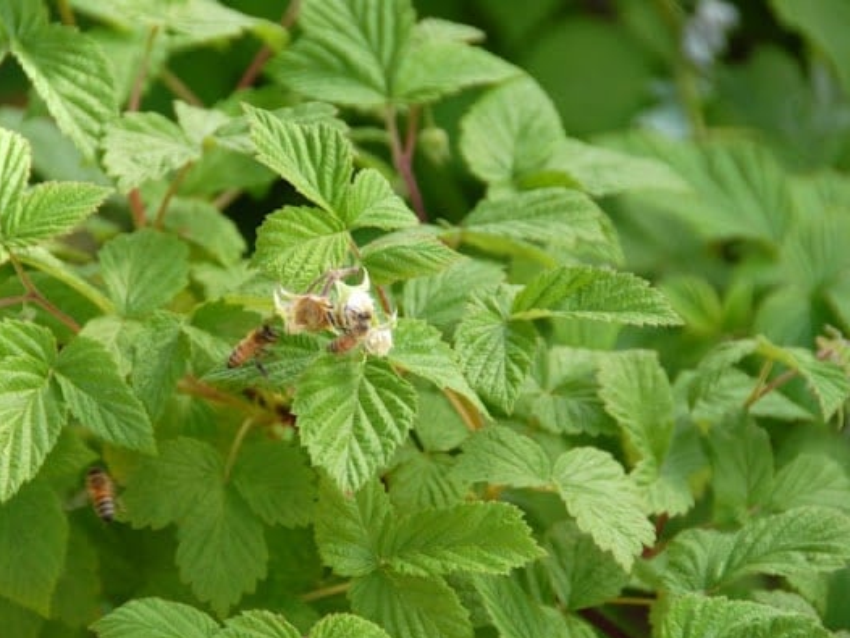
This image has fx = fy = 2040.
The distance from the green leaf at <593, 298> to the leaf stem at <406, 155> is 110mm.
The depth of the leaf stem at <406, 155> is 567mm.
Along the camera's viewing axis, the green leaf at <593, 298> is 473mm out.
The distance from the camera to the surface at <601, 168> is 572mm.
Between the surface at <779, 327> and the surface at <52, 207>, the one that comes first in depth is the surface at <52, 207>.
